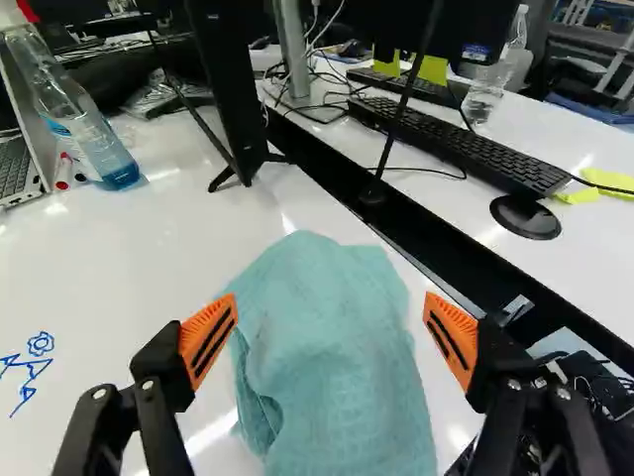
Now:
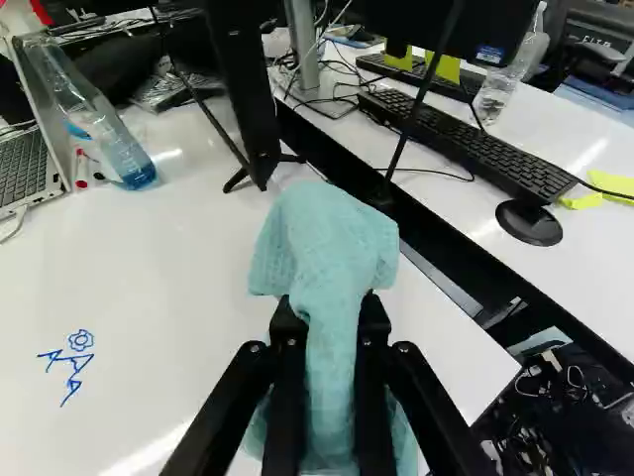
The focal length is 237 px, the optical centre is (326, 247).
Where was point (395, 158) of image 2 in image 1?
[384, 157]
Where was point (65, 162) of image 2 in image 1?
[47, 164]
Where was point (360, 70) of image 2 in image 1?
[350, 81]
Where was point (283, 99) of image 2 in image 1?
[274, 106]
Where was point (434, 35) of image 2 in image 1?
[420, 37]
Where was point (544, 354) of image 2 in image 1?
[549, 365]
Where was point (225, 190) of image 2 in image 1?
[210, 190]
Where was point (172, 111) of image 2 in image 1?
[163, 118]
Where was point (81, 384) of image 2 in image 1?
[35, 392]
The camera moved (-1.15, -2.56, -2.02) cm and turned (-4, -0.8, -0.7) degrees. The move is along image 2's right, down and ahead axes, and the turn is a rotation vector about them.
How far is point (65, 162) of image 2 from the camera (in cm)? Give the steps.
In image 1: (47, 164)
Lens distortion: too large to triangulate
Depth by eye ≈ 43.0 cm
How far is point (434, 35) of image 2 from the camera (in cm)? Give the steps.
In image 1: (420, 37)
Lens distortion: small
Without the rotation = (420, 37) rotated by (4, 0.8, 0.7) degrees = (433, 5)
Shift in y = 5 - 35 = -30 px
Pixels from centre = 5 - 247 = -242 px
Depth = (focal length * move down - pixels from centre * move ahead) / shift = (237 * (-2.56) - (-242) * (-2.02)) / (-30) = (-606.72 - 488.84) / (-30) = -1095.56 / (-30) = 36.5 cm
